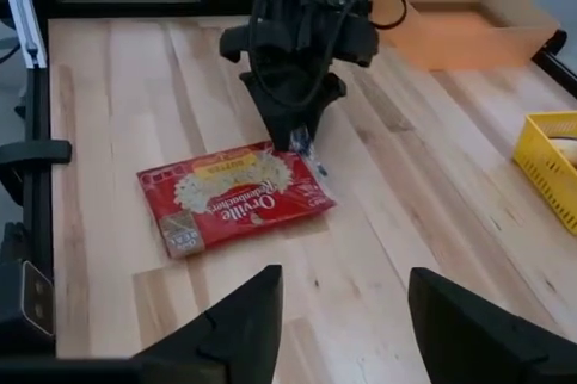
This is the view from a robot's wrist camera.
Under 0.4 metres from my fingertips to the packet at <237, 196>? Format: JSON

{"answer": true}

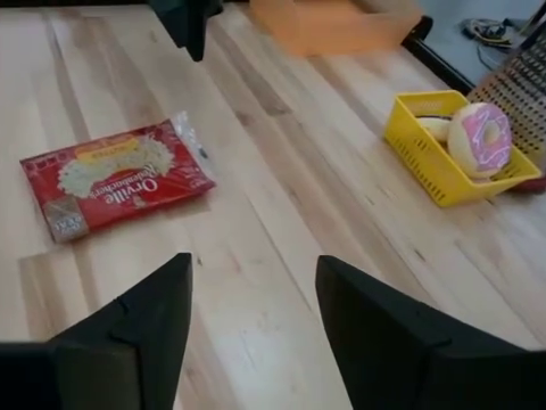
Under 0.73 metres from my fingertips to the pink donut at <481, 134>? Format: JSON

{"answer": true}

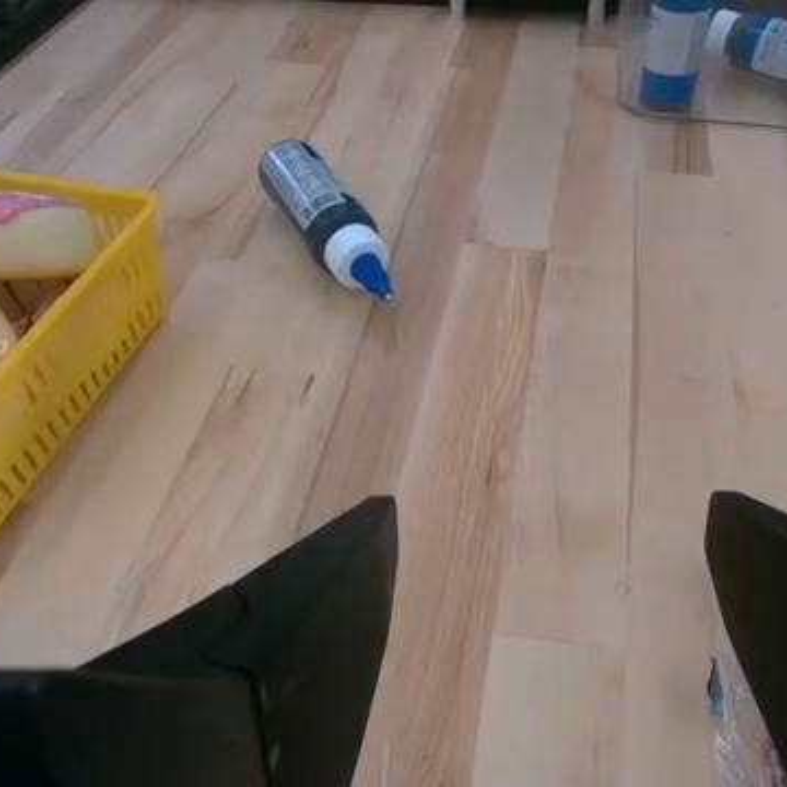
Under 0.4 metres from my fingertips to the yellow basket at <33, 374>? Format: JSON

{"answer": true}

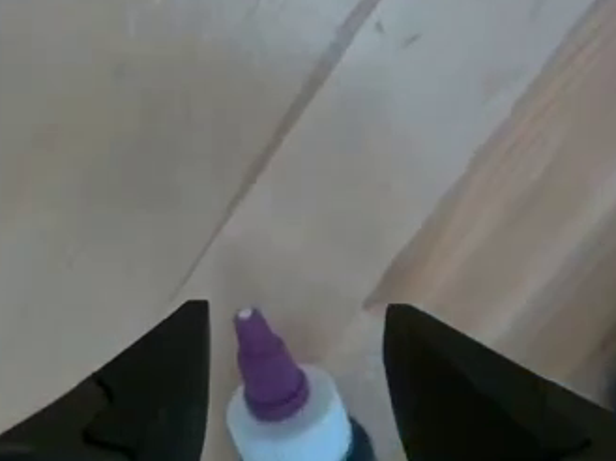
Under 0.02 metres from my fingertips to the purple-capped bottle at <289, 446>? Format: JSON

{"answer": false}

